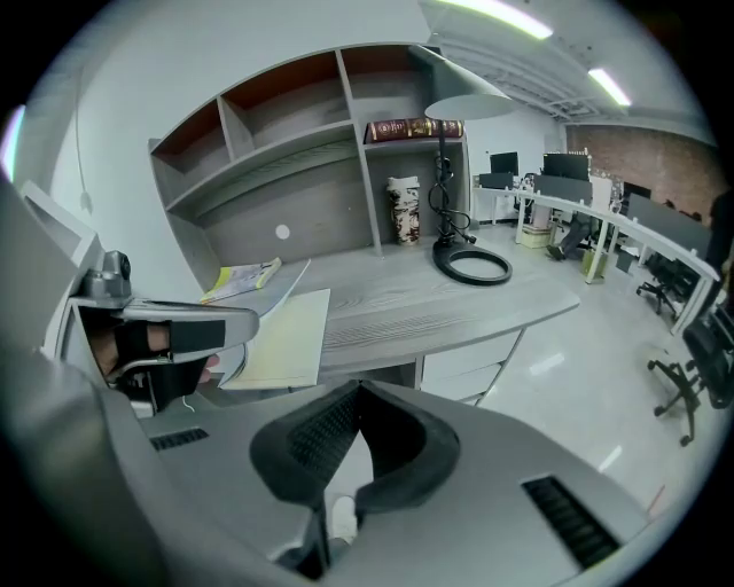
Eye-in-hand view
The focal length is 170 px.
### Let me know the depth of the cream page at 281,339. No need to be exact. Say it as you would aloud.
Two hundred forty-six millimetres.

### Where along the depth axis is the point at 513,242, counting from the camera? No need to be exact. Say it as you would aloud.
Two thousand ninety-seven millimetres.

### Any idea how far the cream page at 281,339 is from the point at 512,235? No need to be exact. Say it as you would aloud.
Three thousand five hundred forty-four millimetres.

### Using depth, how far is the point at 358,257 from the point at 513,242? No need to be exact. Say it as you would aloud.
Two thousand nine hundred ten millimetres.

### How much further from the lens than the point at 240,365 is the point at 512,235? No need to be exact. Say it as you would aloud.
Two thousand one hundred six millimetres.

### What is the range offset of the point at 477,218 behind the point at 443,209? No need to be exact. Say it as you would aloud.
Two thousand four hundred ninety-one millimetres.

